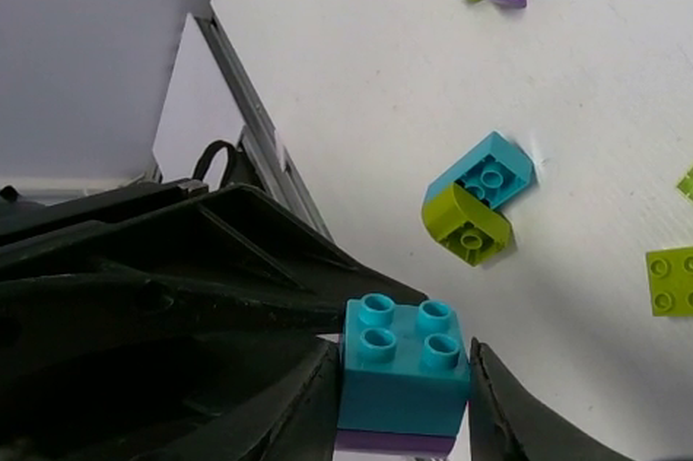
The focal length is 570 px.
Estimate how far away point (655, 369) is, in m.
0.297
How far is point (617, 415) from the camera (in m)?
0.316
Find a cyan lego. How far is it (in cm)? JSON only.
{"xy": [406, 365], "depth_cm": 13.9}
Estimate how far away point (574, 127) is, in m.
0.315
